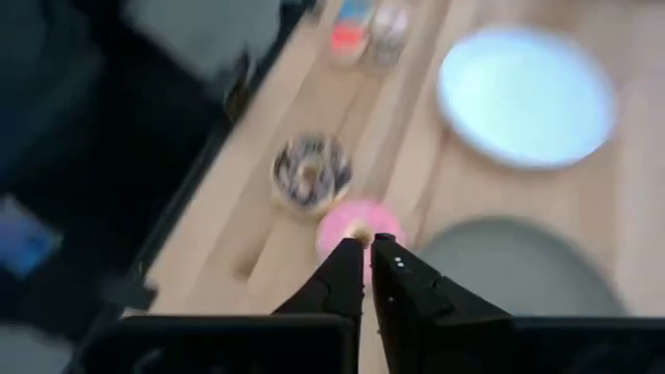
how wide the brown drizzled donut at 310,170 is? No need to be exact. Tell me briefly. Best guess: 87mm.
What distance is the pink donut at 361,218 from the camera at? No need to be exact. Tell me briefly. Close to 312mm.
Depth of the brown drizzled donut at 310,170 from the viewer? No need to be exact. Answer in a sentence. I'd say 336mm.
